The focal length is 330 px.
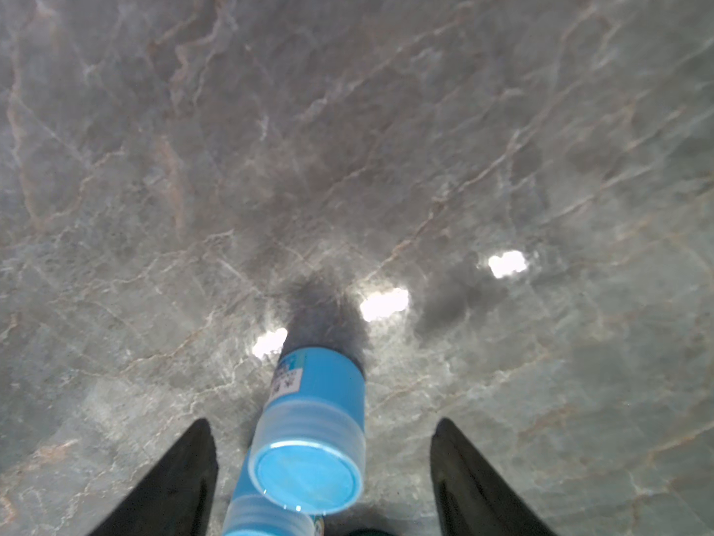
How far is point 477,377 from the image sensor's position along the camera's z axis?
12.3 centimetres

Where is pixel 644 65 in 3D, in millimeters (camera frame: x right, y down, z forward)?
(63, -42, 79)

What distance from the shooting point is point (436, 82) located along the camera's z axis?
0.264 feet

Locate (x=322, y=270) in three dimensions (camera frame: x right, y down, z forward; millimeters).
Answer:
(-11, 0, 105)

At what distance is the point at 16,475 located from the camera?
0.17 meters

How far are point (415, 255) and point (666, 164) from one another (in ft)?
0.20

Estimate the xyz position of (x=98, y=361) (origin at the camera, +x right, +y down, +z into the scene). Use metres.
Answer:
(-0.107, 0.036, 0.126)

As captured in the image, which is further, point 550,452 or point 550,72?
point 550,452

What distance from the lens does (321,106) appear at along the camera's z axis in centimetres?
8.2

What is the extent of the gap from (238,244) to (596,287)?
10.7 centimetres

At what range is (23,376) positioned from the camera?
0.435ft

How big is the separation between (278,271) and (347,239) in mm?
25

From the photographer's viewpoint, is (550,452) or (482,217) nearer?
(482,217)

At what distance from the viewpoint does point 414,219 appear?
0.316 feet

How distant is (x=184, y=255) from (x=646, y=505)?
0.20m

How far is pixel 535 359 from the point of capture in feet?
0.39

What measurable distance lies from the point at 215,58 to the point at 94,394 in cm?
14.2

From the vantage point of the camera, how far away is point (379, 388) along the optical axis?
0.419 feet

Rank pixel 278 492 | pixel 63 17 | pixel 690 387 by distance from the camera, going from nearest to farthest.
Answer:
pixel 63 17
pixel 278 492
pixel 690 387

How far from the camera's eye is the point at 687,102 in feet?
0.27

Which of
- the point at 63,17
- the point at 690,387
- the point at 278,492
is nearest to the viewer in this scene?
the point at 63,17

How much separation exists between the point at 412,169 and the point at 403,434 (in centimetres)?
9.9

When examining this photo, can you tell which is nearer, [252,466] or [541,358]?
[252,466]
